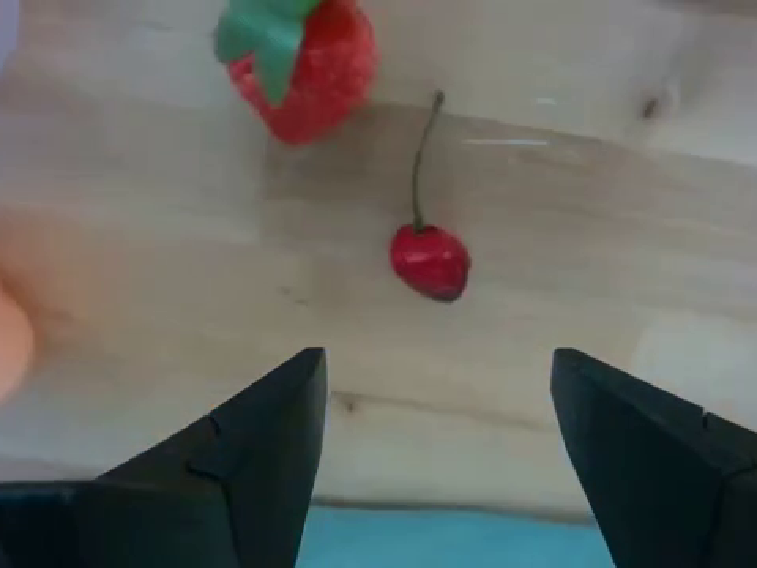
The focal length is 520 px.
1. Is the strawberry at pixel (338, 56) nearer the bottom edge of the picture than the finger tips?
No.
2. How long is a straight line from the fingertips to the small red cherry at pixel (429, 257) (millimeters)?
The small red cherry at pixel (429, 257) is located 37mm from the end effector's fingertips.
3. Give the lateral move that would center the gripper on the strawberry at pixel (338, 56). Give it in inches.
Compared with the fingertips, the strawberry at pixel (338, 56) sits off to the side by 0.9in to the left.
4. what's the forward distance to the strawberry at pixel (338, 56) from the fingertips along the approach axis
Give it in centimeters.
Moving straight along its axis, the tool tip reaches the level of the strawberry at pixel (338, 56) after 1.5cm.
